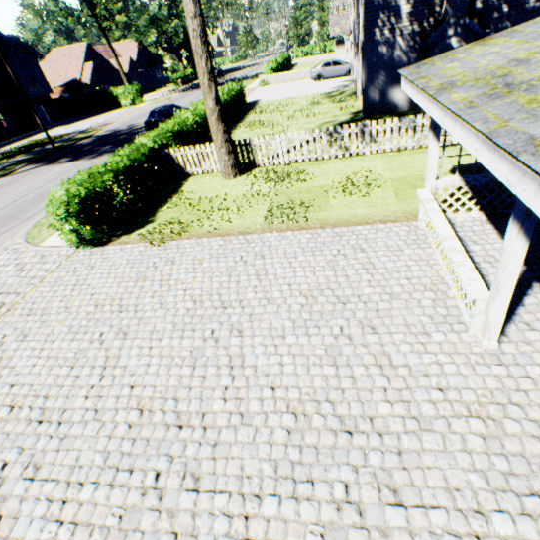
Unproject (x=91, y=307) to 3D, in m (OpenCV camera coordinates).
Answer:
(-4.20, 0.87, 7.84)

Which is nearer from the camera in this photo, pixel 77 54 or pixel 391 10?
pixel 391 10

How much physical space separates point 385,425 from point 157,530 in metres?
3.10

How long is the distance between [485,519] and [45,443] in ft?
19.9

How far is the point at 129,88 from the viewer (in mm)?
39669

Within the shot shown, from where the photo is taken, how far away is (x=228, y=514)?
3.95 metres

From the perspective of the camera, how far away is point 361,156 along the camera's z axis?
12467 millimetres

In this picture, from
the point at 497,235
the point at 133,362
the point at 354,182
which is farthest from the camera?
the point at 354,182

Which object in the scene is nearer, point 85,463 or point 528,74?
point 528,74

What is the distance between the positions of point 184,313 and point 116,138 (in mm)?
23432

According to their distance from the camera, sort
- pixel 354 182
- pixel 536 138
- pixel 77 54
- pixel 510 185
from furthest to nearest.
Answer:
pixel 77 54, pixel 354 182, pixel 510 185, pixel 536 138

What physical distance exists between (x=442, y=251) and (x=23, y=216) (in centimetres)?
1614

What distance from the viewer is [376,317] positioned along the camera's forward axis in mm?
5833

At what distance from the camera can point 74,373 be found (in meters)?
6.28

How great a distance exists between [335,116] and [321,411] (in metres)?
18.2

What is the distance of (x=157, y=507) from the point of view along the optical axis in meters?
4.19

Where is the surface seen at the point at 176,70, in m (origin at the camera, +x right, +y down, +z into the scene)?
(-18.78, -40.73, 64.26)

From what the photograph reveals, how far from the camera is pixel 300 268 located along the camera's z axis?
7.46 meters

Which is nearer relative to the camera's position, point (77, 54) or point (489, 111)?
point (489, 111)

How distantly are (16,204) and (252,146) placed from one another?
1167 cm

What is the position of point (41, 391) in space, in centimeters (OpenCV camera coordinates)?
(-411, 218, 609)

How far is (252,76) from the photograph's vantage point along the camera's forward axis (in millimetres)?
45633

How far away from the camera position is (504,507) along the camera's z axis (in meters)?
3.41
